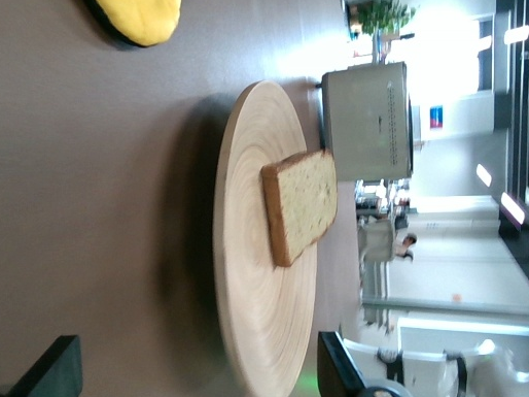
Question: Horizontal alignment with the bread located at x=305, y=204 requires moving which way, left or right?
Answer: right

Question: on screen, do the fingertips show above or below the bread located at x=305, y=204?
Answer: below

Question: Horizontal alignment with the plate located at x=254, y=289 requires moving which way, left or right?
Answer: right

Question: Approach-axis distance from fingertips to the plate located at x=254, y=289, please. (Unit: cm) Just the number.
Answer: 18.3

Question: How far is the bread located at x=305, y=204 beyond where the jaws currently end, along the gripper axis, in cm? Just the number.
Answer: 27.8

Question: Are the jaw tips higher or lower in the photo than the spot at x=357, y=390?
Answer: higher

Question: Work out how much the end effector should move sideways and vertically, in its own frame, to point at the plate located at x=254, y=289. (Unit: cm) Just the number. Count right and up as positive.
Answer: 3.5, -4.1

